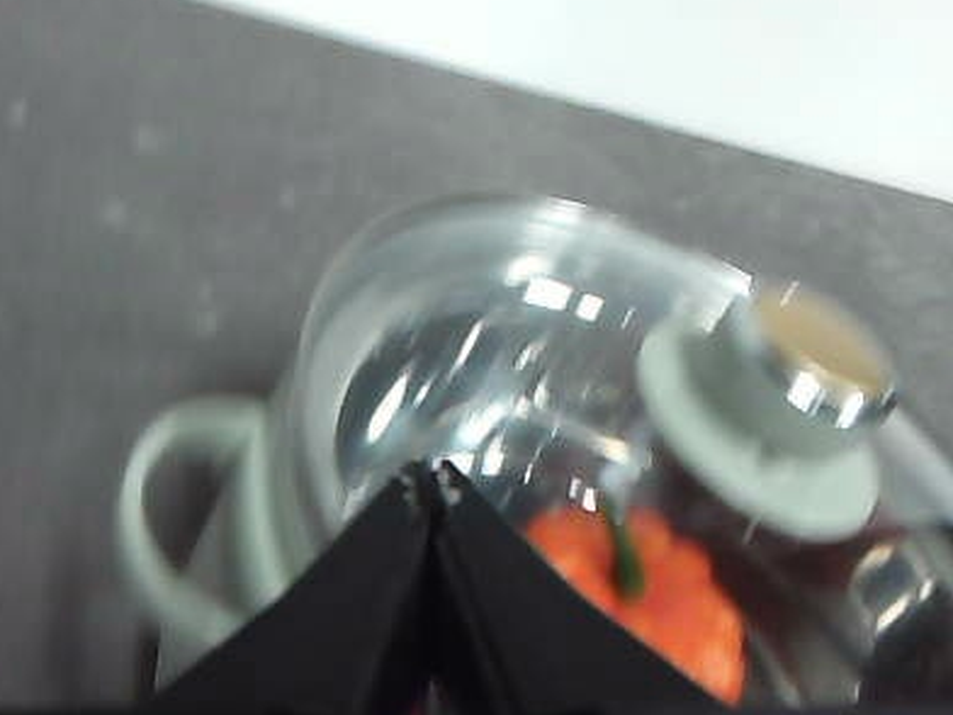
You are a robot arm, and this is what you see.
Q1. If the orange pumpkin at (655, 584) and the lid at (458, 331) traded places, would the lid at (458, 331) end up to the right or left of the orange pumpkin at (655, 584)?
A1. right

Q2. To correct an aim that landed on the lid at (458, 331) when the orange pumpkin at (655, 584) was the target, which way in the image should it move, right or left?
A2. right

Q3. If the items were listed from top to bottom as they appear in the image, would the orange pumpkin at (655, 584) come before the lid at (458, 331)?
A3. no

